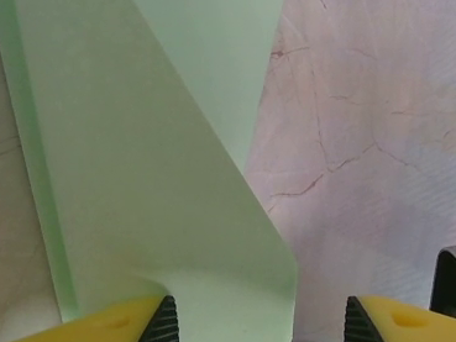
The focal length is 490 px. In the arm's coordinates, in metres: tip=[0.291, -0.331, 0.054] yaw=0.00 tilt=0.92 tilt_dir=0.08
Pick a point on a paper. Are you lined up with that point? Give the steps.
Paper: at (153, 148)
Where the gripper would land if it went straight down: (185, 279)
Gap right in the picture: about -0.002 m
Gap up in the picture: about 0.031 m
Picture right, in the arm's axes = (cos(yaw), sin(yaw)) = (cos(0.00), sin(0.00)) = (1.000, 0.000)
Picture up, in the arm's axes = (-sin(yaw), cos(yaw)) = (0.000, 1.000)
Move = gap right * picture right + gap up * picture up = -0.002 * (1.000, 0.000) + 0.031 * (0.000, 1.000) = (-0.002, 0.031) m
New position = tip + move = (0.291, -0.331) + (-0.002, 0.031) = (0.289, -0.300) m
Length of the move = sqrt((-0.002)^2 + 0.031^2) = 0.031 m
Lined up (within 0.02 m)? 0.031 >= 0.02, so no
